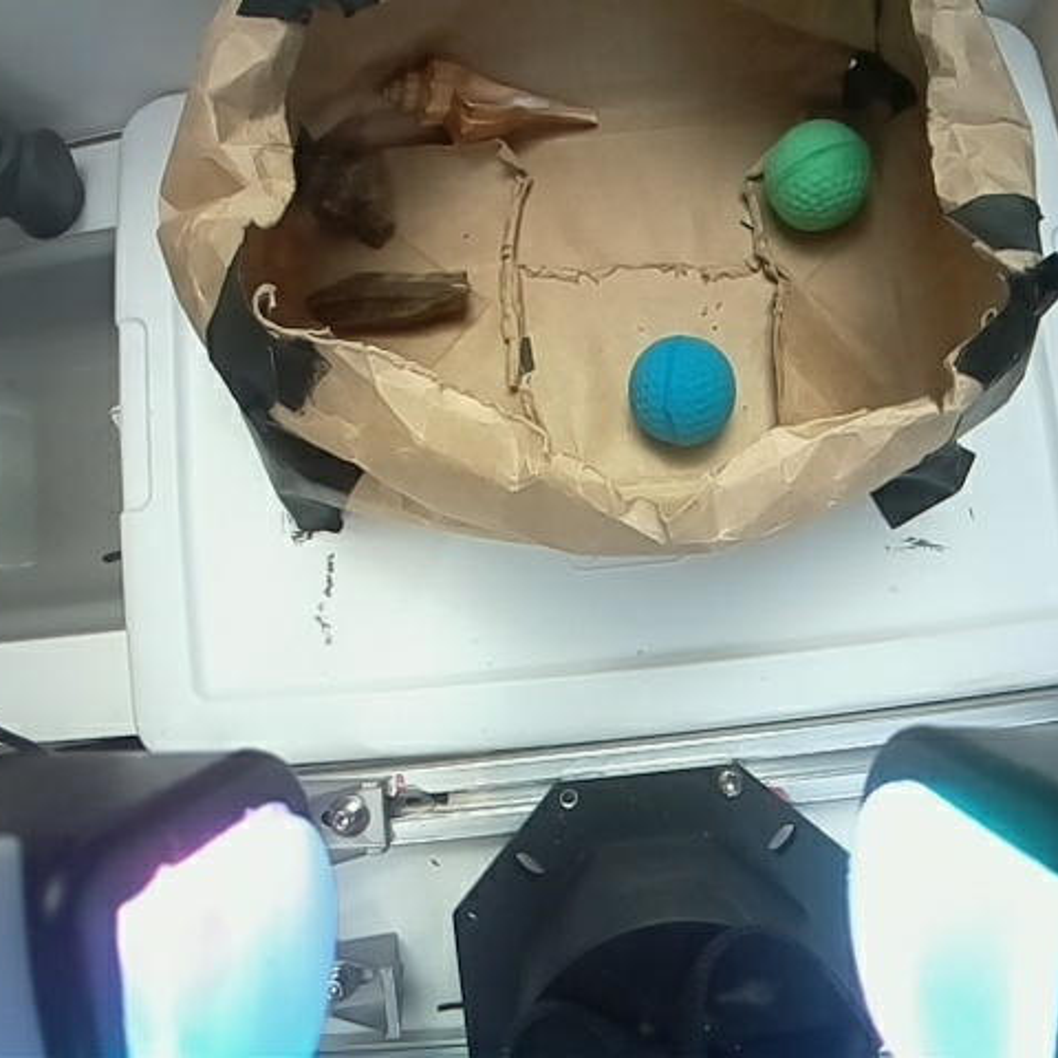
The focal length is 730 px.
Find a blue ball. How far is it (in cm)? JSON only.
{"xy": [682, 389], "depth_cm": 26.2}
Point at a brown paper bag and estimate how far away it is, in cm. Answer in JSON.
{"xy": [556, 497], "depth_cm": 16.6}
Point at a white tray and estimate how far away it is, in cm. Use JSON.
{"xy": [624, 642], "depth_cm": 28.5}
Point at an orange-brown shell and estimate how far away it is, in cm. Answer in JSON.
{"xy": [492, 100], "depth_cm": 28.5}
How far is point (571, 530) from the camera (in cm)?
17.4
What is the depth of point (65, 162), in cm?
31.6
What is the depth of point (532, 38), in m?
0.281
